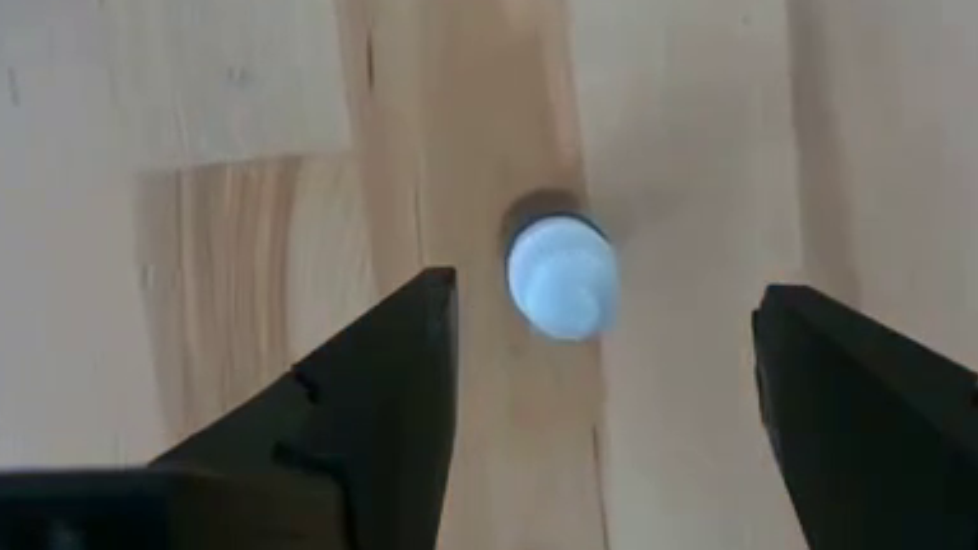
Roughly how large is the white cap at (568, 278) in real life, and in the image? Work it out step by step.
Actual size ≈ 1.8 cm
Endpoints: (508, 278), (617, 278)
Size in pixels = 617 − 508 = 109 px
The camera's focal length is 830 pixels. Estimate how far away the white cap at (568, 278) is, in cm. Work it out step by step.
Depth = focal length × actual size ÷ size in pixels = 830 × 1.8 ÷ 109 = 13.7 cm
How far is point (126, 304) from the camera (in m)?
0.156
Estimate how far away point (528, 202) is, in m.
0.162
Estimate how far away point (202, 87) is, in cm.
15.2
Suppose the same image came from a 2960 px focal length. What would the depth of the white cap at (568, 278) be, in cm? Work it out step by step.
Depth = focal length × actual size ÷ size in pixels = 2960 × 1.8 ÷ 109 = 48.9 cm
